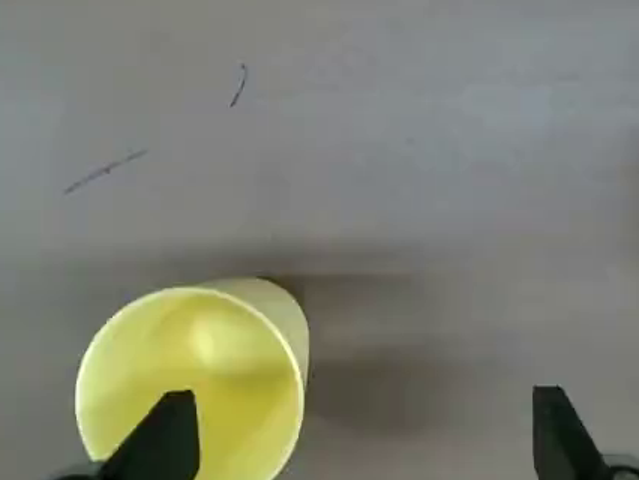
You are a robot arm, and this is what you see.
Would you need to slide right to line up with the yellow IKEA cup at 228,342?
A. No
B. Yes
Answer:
A
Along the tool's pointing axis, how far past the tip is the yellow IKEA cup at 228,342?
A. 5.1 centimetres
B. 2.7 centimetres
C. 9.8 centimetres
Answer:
C
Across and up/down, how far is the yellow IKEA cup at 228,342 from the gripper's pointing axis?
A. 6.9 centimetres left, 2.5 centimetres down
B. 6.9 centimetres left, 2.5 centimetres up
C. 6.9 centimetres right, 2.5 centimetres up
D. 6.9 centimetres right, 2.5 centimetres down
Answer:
A
